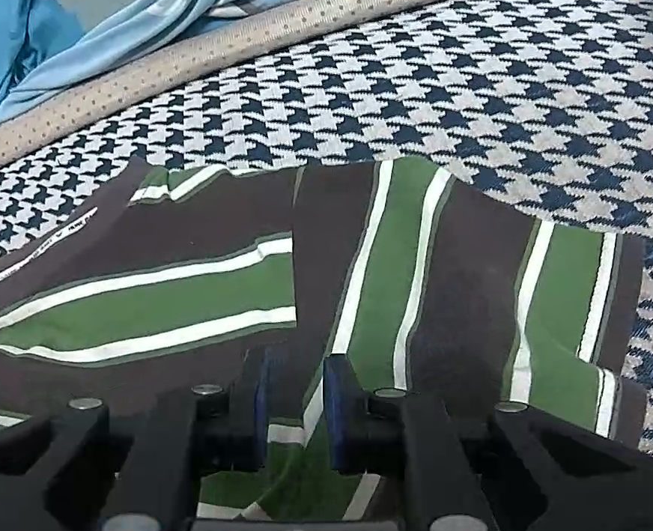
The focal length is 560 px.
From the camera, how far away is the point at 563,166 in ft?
0.77

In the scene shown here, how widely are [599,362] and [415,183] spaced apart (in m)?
0.11

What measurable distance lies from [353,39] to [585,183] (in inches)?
7.12

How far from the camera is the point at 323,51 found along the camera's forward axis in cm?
33.2

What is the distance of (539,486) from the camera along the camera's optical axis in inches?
2.54

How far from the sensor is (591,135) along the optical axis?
238mm

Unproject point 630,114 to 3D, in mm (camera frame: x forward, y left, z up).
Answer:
(238, -150, 72)

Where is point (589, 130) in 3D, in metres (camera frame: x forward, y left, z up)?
(0.240, -0.126, 0.062)

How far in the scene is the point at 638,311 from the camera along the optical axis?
18.5cm

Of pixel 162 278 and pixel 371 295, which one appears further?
pixel 162 278

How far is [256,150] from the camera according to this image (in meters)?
0.28

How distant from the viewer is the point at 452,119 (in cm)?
26.6

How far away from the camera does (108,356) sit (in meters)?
0.22

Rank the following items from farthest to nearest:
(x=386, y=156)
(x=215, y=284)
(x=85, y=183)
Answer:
(x=85, y=183)
(x=386, y=156)
(x=215, y=284)

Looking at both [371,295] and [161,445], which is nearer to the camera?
[161,445]

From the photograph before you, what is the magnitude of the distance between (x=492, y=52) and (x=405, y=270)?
16.1cm

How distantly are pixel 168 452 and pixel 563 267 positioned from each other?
17.1 cm

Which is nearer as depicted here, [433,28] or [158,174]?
[158,174]

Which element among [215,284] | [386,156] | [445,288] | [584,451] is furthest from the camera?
[386,156]

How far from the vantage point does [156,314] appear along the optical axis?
0.23 metres

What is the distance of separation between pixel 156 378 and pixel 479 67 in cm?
22.8

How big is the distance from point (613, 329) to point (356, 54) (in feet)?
0.73

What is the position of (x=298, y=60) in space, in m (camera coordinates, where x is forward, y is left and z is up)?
(0.334, 0.017, 0.128)
